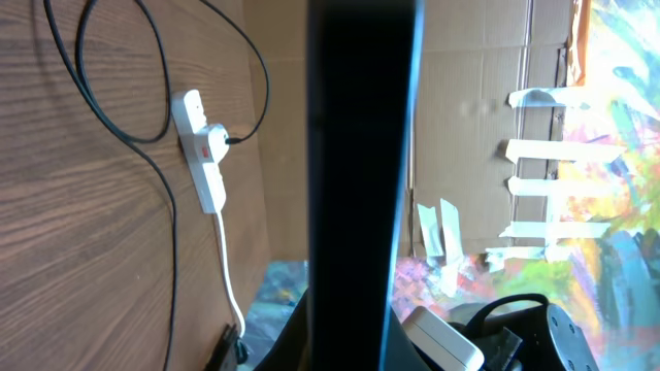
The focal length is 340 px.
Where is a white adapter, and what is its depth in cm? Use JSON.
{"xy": [202, 137], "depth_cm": 49.5}
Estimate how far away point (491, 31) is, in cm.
88.0
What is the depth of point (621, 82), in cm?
90.2
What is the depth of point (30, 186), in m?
0.261
